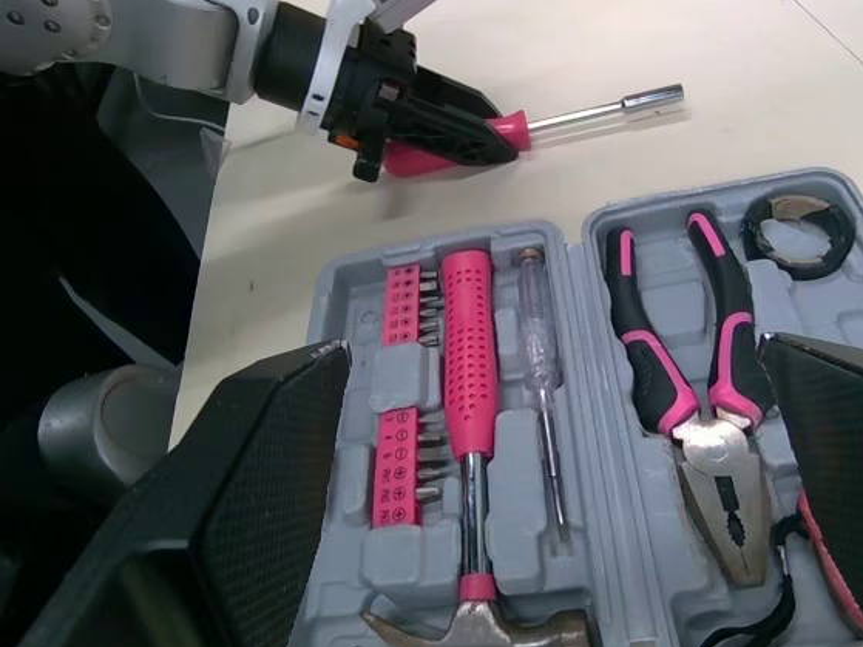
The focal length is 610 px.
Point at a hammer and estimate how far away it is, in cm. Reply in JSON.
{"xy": [482, 640], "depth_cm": 18.6}
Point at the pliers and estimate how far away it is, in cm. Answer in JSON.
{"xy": [721, 481], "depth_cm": 20.0}
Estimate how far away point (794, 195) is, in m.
0.27
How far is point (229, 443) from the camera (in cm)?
6.4
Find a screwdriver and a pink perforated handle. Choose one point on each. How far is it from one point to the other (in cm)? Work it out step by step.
Screwdriver: at (533, 281), depth ~ 26.8 cm
Pink perforated handle: at (471, 359), depth ~ 24.7 cm
Gap in the image plane ~ 4.2 cm
Depth gap = 26.8 - 24.7 = 2.1 cm
Distance = sqrt(gap in the image plane**2 + depth gap**2) = sqrt(4.2**2 + 2.1**2) = 4.7 cm
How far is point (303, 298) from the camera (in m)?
0.32
